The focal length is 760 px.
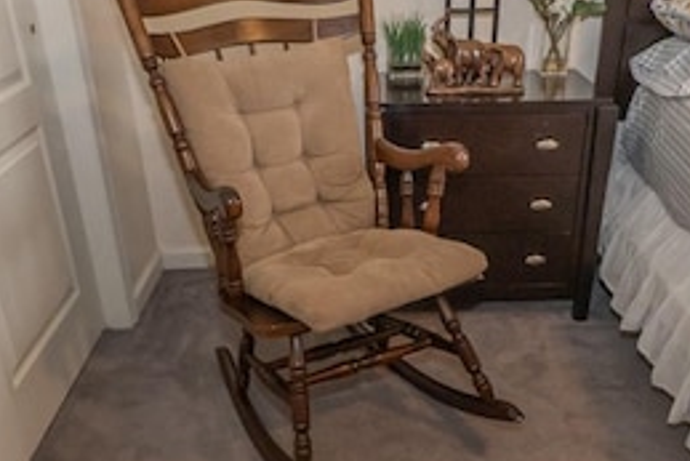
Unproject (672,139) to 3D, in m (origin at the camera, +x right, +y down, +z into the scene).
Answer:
(0.95, -0.25, 2.20)

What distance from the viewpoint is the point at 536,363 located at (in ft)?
7.23

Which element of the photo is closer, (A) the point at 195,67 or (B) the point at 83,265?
(A) the point at 195,67

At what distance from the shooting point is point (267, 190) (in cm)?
199

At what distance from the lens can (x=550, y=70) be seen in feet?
8.06

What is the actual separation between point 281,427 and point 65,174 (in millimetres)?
964

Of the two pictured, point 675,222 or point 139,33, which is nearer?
point 139,33

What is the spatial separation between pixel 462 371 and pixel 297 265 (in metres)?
0.65

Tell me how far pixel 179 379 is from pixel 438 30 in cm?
130

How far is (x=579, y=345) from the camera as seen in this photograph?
2.29 meters

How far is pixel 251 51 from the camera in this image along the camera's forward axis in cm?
202

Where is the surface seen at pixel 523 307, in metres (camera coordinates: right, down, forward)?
(0.60, 0.27, 2.51)

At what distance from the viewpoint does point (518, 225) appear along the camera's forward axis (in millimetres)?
2314

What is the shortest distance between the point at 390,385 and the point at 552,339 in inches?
22.1

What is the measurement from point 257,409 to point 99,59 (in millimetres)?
1151

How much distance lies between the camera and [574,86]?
236 centimetres

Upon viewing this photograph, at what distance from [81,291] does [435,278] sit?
1185mm

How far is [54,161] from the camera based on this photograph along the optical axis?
2.19 metres

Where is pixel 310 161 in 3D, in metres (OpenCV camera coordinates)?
(-0.09, -0.18, 2.07)

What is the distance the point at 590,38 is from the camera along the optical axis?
2651mm
